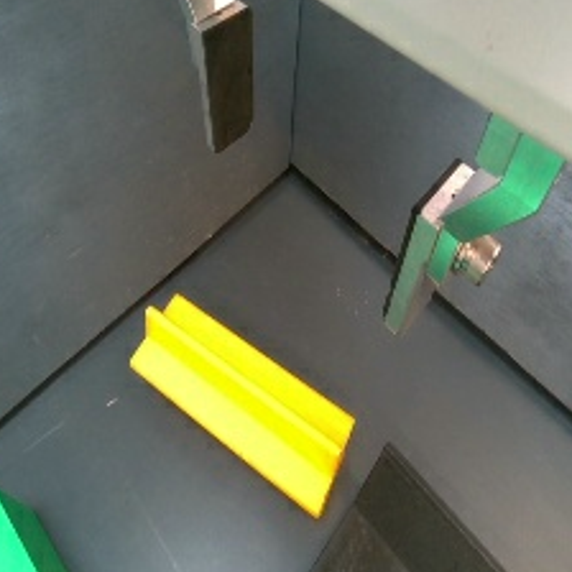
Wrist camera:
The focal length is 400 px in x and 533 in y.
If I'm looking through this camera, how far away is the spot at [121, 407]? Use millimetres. 299 millimetres
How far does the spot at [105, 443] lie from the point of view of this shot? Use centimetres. 28.7 centimetres
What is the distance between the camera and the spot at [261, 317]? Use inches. 13.2 inches
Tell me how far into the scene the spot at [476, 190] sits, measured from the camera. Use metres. 0.102 metres
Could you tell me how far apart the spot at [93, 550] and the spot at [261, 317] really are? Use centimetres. 17.1 centimetres
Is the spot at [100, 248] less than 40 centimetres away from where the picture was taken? yes
